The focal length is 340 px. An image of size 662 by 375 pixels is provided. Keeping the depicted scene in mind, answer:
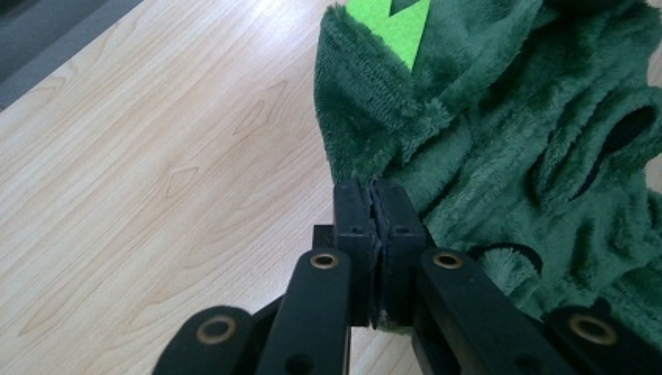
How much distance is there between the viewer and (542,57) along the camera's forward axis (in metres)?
0.137

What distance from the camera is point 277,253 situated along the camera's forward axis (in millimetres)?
224

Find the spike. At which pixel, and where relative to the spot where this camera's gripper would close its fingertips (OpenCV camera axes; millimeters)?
(391,21), offset (9, -60, -8)

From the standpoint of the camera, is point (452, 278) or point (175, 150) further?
point (175, 150)

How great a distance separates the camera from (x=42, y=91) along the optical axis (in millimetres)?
301

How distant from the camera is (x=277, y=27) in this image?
0.301 m

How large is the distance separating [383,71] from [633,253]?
16.8 centimetres

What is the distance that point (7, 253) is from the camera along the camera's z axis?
0.244 meters

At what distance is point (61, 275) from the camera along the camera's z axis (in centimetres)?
23.4

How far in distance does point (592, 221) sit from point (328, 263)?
163 mm

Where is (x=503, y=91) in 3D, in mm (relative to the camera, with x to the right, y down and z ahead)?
(73, -41, 144)

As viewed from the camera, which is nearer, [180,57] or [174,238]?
[174,238]

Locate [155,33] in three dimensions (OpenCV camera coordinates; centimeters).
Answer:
(-16.4, -14.4, 31.3)

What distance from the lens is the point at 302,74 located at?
278mm

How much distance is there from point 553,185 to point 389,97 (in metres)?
0.097

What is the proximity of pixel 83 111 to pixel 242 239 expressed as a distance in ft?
0.625

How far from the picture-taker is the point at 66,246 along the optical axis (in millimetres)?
242

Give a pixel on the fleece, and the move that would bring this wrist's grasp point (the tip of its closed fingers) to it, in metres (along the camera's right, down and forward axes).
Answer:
(506,141), offset (0.063, -0.027, 0.026)

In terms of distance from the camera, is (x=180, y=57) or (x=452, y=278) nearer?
(x=452, y=278)
